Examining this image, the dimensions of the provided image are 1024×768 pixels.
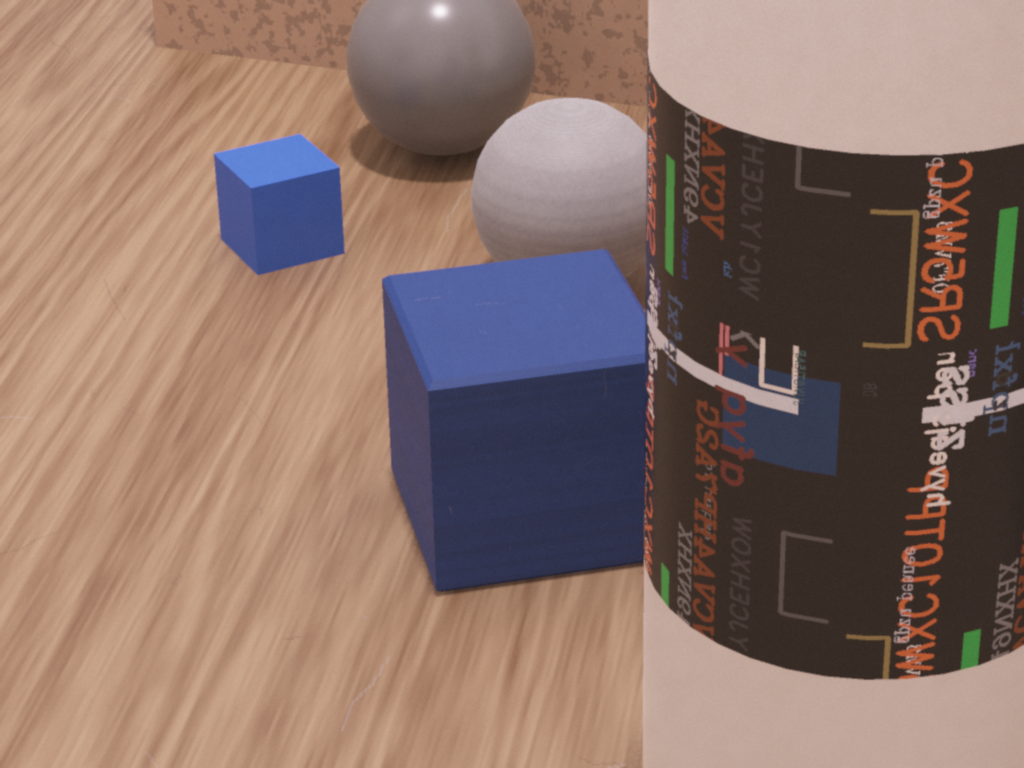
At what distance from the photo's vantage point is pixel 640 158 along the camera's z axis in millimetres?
493

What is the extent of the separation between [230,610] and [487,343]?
0.062 metres

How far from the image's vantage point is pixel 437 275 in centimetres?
43.1

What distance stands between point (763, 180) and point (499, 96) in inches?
10.20

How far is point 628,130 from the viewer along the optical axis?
495 millimetres

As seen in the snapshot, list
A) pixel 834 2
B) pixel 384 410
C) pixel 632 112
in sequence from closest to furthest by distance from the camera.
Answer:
pixel 834 2 → pixel 384 410 → pixel 632 112

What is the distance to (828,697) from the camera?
0.330 meters

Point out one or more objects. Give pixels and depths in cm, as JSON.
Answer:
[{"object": "cube", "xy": [279, 203], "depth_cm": 51.7}]

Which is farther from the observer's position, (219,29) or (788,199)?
(219,29)

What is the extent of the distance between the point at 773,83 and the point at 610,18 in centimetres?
30.0

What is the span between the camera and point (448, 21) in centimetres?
54.6

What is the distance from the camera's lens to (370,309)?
0.508 m

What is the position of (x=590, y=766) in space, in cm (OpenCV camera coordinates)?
(1.2, 5.8, 37.7)

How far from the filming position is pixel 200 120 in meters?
0.593

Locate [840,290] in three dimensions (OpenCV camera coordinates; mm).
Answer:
(39, -11, 301)

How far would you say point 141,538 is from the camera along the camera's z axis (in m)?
0.435

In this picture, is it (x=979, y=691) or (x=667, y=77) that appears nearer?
(x=667, y=77)
